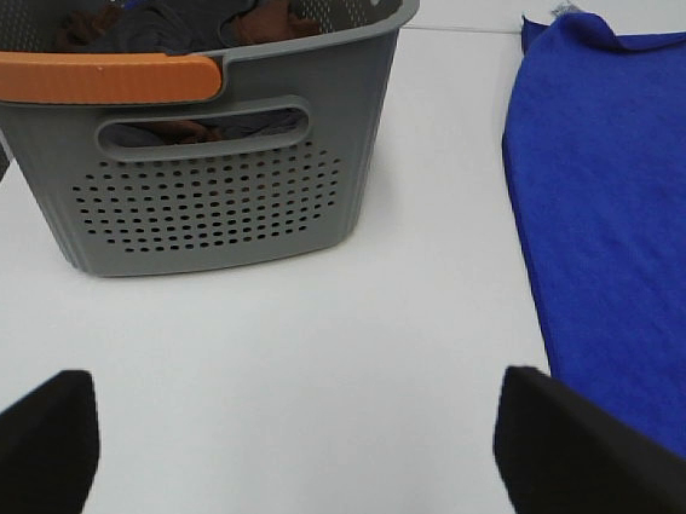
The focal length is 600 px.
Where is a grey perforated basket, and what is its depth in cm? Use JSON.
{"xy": [168, 208], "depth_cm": 38.8}
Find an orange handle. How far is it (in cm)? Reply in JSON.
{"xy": [6, 75], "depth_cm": 29.2}
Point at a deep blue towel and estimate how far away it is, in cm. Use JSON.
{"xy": [595, 123], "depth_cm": 57.8}
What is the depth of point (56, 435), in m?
0.100
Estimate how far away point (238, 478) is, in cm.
35.5
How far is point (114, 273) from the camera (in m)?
0.442
